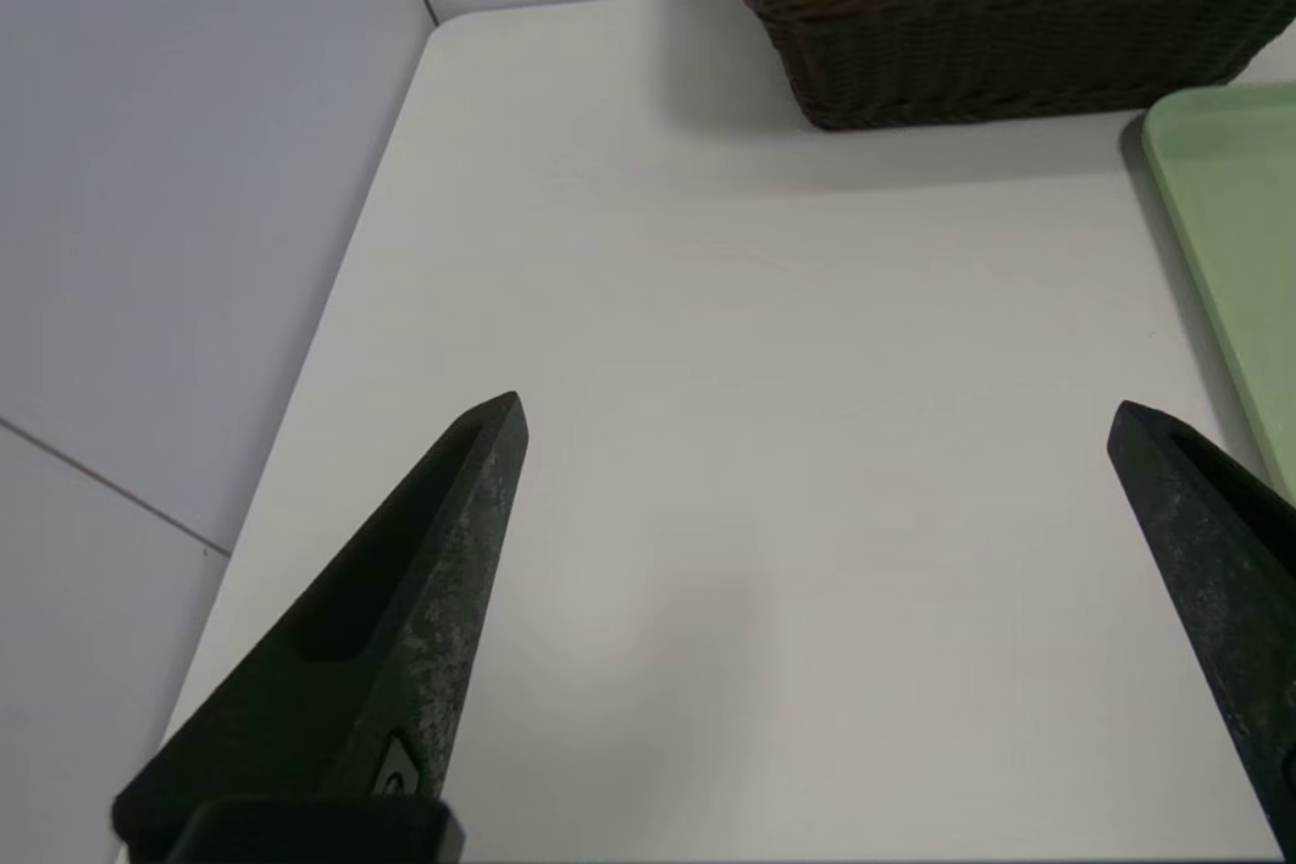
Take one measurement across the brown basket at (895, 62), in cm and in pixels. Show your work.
Real size ≈ 23.5 cm
Opposite edges: (784, 64), (1246, 64)
Apparent size = 1246 − 784 = 462 px
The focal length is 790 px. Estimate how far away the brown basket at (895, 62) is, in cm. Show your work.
Depth = focal length × real size ÷ apparent size = 790 × 23.5 ÷ 462 = 40.2 cm
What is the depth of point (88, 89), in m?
0.286
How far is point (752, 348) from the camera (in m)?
0.362
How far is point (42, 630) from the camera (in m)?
0.259
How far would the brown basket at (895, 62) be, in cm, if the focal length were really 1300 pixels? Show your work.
Depth = focal length × real size ÷ apparent size = 1300 × 23.5 ÷ 462 = 66.1 cm
